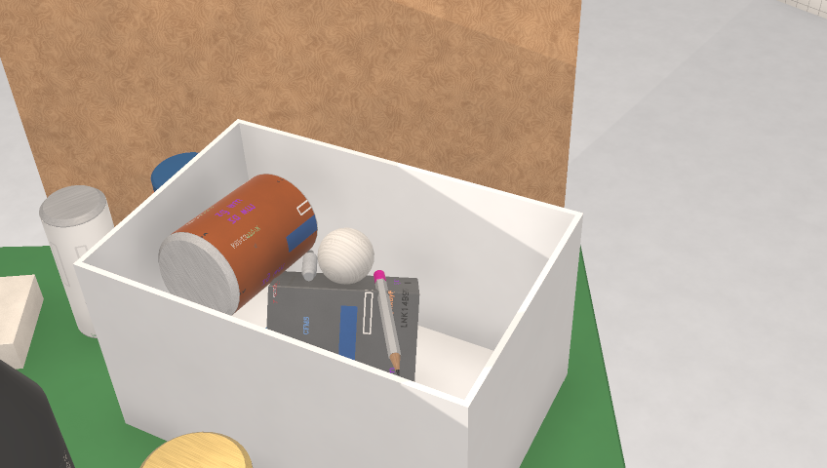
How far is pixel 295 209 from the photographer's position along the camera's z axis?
30.23 inches

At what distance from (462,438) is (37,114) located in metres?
0.67

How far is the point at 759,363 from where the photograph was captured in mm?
1956

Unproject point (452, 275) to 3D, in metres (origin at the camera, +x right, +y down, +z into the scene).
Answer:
(0.031, 0.034, 0.813)

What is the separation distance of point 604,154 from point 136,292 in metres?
1.97

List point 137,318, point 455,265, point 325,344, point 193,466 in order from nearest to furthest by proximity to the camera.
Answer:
point 193,466, point 137,318, point 325,344, point 455,265

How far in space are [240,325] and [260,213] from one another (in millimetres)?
129

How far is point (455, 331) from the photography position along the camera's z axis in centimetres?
85.2

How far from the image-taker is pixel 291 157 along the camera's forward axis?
81.8 cm

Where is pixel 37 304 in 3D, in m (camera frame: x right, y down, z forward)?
(-0.337, 0.063, 0.896)

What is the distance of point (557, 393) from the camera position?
810 millimetres

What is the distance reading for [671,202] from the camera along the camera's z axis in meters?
2.35

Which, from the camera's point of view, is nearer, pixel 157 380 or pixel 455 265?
pixel 157 380

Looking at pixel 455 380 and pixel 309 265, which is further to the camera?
pixel 455 380

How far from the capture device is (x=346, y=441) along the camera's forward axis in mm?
664

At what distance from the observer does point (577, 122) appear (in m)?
2.63

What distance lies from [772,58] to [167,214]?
8.069 feet
